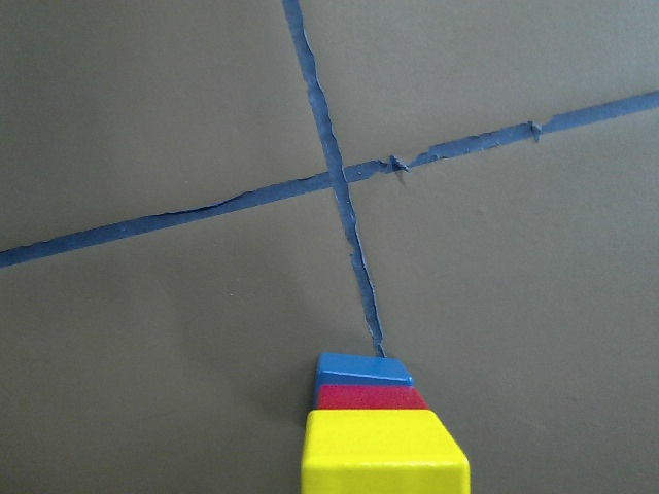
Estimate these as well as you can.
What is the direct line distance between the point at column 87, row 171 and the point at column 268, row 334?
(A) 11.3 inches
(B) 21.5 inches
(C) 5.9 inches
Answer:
C
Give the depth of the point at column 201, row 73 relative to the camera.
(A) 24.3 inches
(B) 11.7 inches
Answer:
B
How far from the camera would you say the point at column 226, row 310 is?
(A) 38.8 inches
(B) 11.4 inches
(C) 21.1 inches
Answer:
B
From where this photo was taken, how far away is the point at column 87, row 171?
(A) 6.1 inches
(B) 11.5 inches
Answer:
B
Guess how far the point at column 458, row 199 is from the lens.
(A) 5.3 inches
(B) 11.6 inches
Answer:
B
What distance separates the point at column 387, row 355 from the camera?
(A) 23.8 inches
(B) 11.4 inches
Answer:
B
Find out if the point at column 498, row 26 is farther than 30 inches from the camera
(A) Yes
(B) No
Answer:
B
